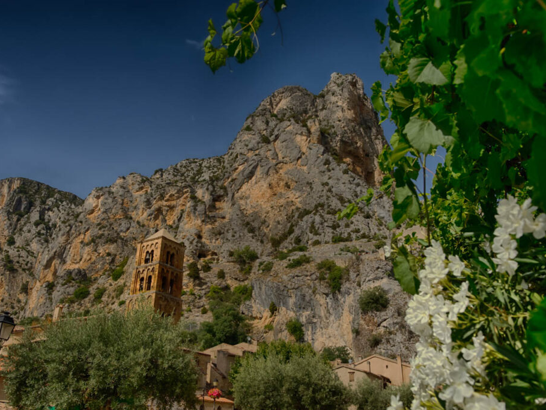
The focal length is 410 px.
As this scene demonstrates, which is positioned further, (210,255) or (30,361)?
(210,255)

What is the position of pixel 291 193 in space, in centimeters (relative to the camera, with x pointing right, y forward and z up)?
(302, 6987, 188)

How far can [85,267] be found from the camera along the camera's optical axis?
70766 mm

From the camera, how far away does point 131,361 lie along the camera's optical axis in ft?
47.9

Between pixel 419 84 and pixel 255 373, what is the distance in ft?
86.3

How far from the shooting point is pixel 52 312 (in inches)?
2527

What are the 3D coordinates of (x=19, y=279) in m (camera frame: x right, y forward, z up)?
(-48.22, 76.75, -14.11)

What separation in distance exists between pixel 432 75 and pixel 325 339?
46912 mm

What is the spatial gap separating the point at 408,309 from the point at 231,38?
1295mm

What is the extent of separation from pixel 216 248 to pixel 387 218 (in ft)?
92.4

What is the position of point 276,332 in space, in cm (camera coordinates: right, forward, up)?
(33, 4865, -1504)

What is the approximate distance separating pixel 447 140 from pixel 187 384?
16.8 metres

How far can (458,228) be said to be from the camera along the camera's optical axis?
317 centimetres

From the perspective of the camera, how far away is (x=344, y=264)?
168 ft

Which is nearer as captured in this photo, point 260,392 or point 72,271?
point 260,392

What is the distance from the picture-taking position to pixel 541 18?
0.87 meters

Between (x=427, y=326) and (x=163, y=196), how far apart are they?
255 ft

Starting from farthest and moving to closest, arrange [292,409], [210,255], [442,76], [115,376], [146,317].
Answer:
[210,255], [292,409], [146,317], [115,376], [442,76]

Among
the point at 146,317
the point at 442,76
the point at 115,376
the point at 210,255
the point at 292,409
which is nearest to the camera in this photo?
the point at 442,76

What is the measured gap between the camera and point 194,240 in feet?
221

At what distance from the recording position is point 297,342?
149 ft

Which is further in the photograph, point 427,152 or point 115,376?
point 115,376

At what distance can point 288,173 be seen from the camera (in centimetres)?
7148
